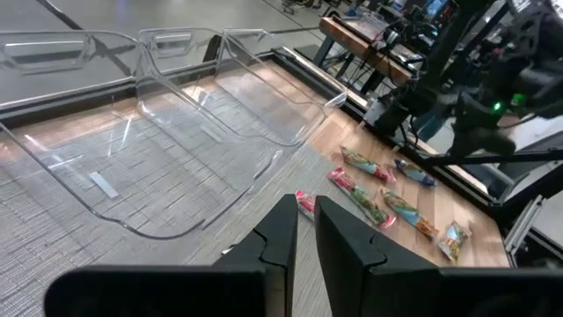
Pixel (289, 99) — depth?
0.669 m.
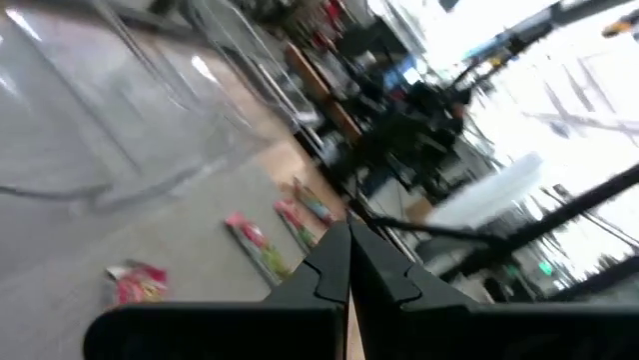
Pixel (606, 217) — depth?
3.121 m.
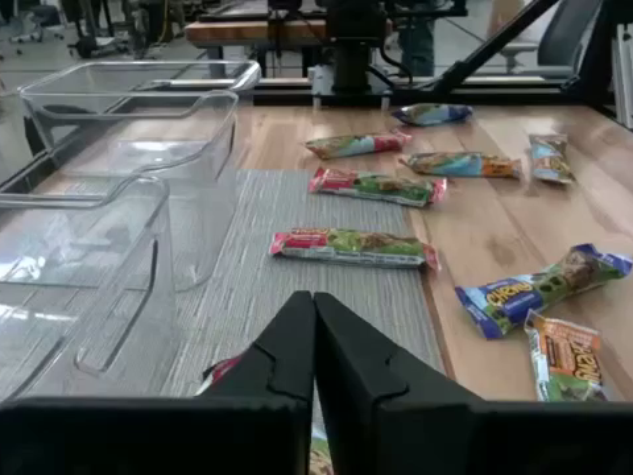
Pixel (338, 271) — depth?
0.335 m.
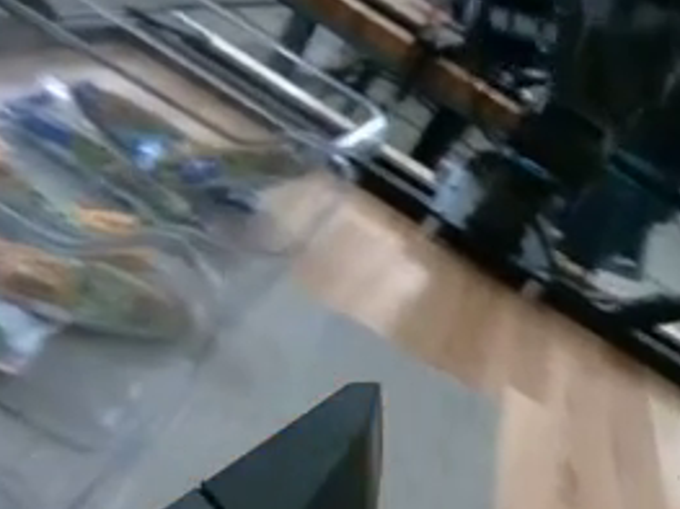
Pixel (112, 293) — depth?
0.424 m.
